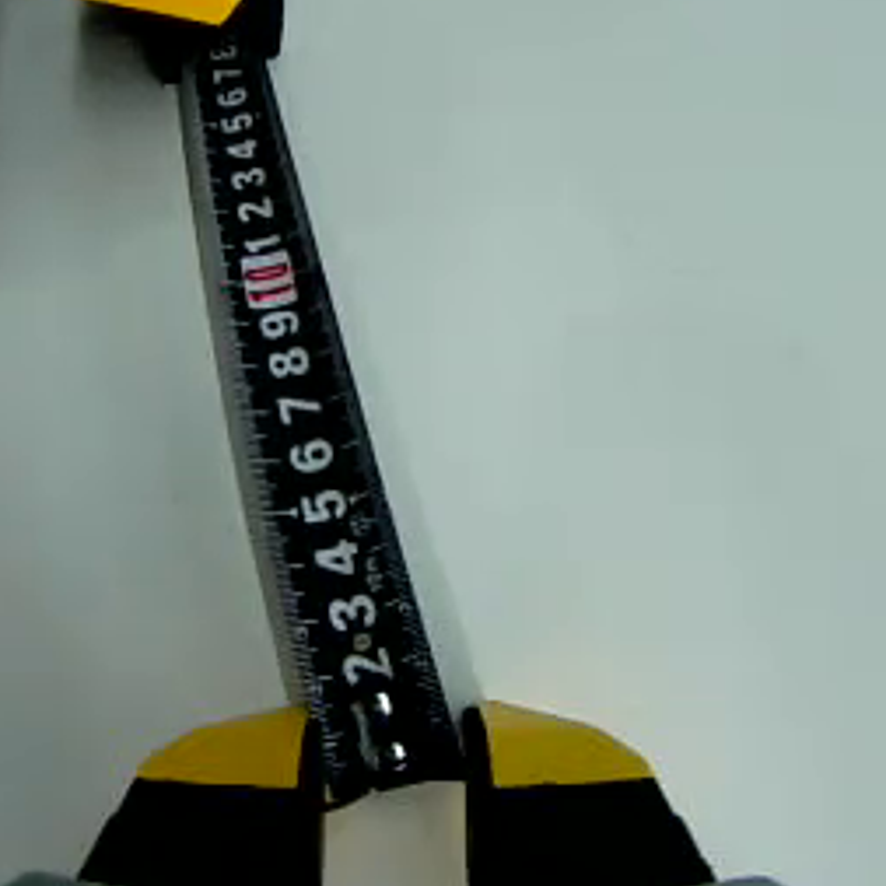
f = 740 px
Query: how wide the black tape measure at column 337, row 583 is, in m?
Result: About 0.024 metres
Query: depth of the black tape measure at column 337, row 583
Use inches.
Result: About 4.8 inches
